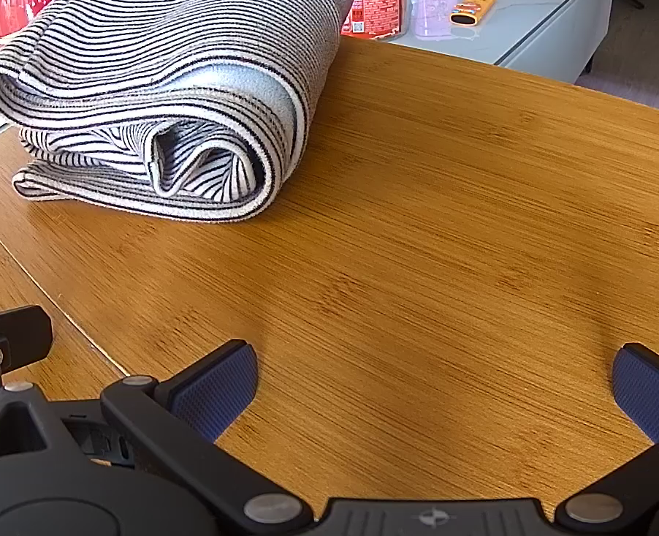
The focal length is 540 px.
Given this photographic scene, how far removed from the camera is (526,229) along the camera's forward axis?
19.3 cm

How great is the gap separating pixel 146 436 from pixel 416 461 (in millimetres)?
81

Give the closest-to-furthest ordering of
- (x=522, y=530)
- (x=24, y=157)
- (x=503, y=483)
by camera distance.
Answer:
(x=522, y=530) < (x=503, y=483) < (x=24, y=157)

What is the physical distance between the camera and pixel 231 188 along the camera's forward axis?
199mm

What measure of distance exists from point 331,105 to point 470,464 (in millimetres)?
205

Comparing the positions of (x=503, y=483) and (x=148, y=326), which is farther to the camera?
(x=148, y=326)

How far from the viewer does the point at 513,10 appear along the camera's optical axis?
0.723 metres

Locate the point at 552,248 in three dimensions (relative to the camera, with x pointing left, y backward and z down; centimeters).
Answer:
(-7.9, -18.4, -0.6)

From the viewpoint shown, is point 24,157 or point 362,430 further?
point 24,157

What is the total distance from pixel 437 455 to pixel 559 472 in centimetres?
3.2

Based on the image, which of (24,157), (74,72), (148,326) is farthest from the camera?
(24,157)

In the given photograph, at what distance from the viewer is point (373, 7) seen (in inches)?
24.08

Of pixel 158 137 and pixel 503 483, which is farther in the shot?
pixel 158 137

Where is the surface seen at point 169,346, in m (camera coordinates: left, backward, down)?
(0.053, -0.173, 0.026)

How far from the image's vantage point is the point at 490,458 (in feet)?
0.430

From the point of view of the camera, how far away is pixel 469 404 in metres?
0.144

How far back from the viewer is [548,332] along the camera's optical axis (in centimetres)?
15.8

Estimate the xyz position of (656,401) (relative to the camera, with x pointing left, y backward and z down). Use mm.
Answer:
(-64, -93, 28)

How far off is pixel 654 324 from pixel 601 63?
1667mm

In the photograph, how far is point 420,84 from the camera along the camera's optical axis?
290 mm

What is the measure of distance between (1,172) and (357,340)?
0.246 metres

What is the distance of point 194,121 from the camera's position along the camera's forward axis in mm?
184

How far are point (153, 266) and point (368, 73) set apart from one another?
6.98 inches
